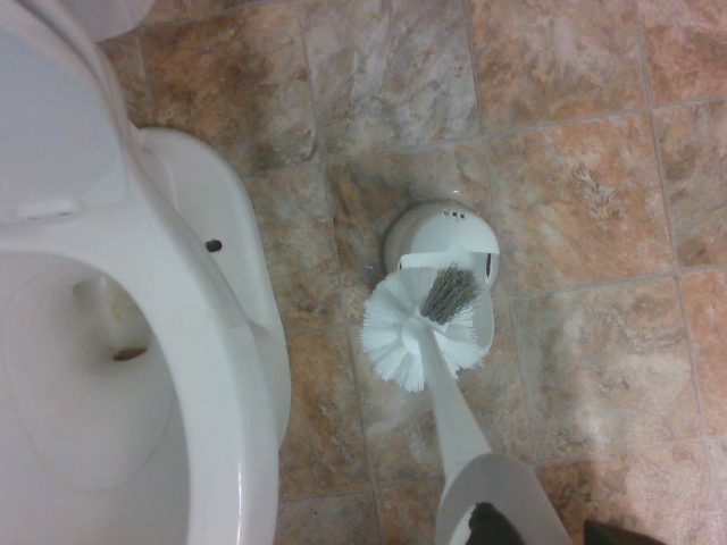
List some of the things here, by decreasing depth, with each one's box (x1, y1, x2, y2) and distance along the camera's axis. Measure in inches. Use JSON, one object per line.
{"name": "white toilet", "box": [0, 0, 290, 545], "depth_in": 26.9}
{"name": "white toilet brush holder", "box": [384, 201, 500, 288], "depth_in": 25.9}

